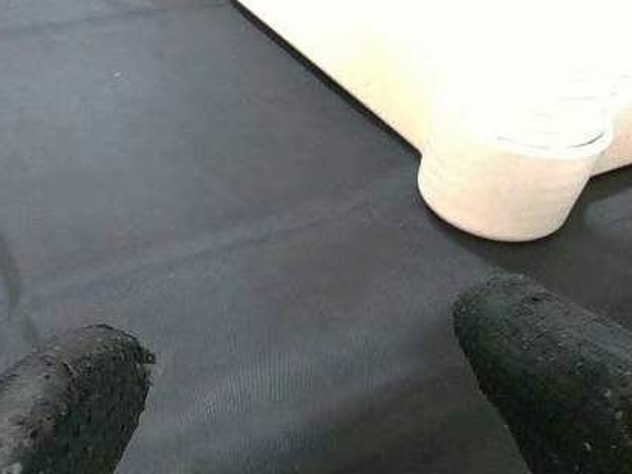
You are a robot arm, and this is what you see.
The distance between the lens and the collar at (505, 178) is 20 centimetres.
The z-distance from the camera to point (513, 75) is 19 centimetres.
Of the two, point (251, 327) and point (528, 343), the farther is point (251, 327).
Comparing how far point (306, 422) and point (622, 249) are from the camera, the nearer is point (306, 422).
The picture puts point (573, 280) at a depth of 21 centimetres.
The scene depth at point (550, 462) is 8 centimetres.
